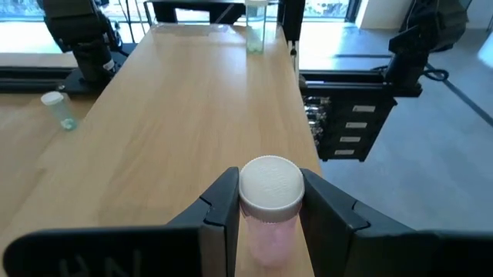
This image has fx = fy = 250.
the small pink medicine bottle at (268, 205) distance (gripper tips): 0.8 in
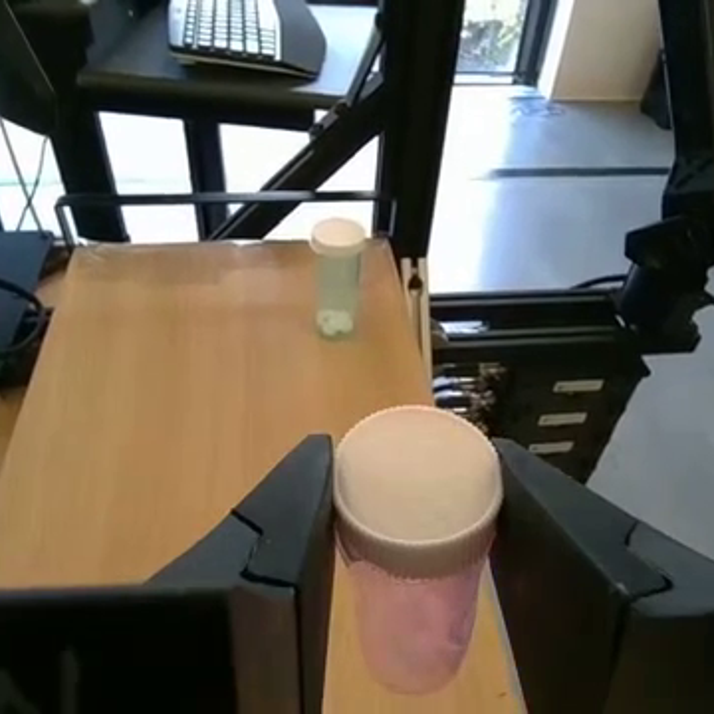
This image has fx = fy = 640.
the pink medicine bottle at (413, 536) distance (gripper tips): 0.7 in
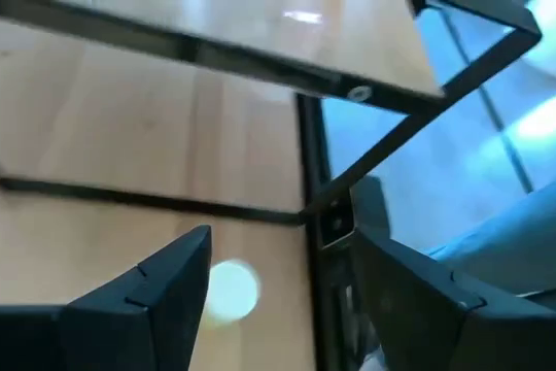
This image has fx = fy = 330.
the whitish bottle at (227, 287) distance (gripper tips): 2.2 in
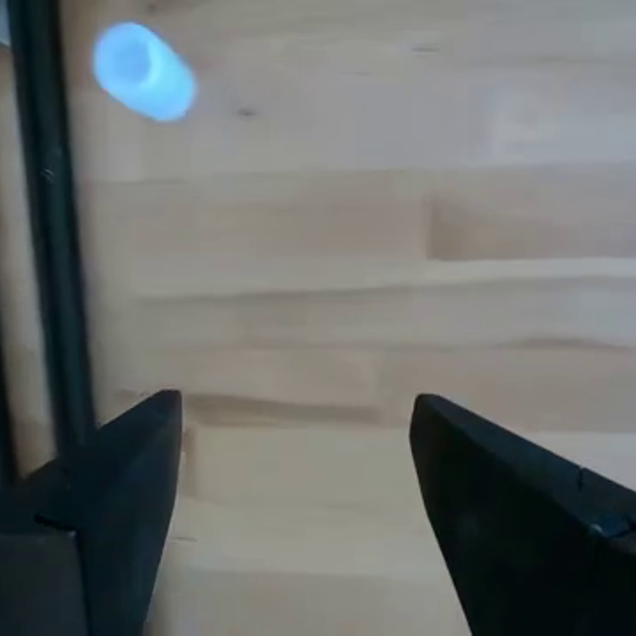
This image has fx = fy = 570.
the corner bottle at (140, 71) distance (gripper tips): 7.8 in
